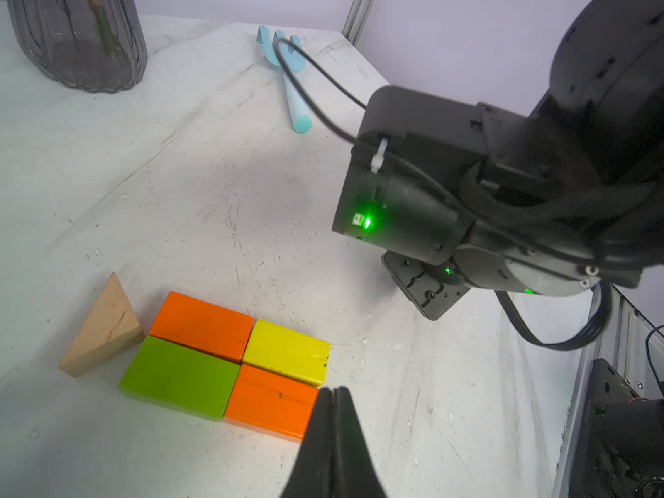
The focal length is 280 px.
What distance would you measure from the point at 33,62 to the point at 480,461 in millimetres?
541

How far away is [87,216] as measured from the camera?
0.227 metres

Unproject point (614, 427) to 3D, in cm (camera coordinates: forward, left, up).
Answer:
(29.2, -29.7, -17.6)

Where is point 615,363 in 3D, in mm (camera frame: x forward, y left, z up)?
(407, -417, -157)

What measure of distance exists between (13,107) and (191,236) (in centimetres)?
18.7

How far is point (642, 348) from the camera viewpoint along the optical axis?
45.3 cm

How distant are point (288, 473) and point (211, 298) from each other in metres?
0.132

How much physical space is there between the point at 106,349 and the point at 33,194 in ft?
0.470

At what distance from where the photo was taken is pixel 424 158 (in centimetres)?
11.6

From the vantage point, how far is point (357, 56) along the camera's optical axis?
0.601 metres

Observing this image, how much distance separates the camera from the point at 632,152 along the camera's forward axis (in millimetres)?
85

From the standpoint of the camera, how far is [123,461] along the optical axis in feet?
0.548

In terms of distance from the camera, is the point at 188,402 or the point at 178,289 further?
the point at 178,289

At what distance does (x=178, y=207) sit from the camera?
0.858 feet

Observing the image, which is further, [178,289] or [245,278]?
[245,278]

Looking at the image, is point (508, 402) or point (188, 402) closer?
point (188, 402)

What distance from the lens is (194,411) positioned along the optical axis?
0.168m
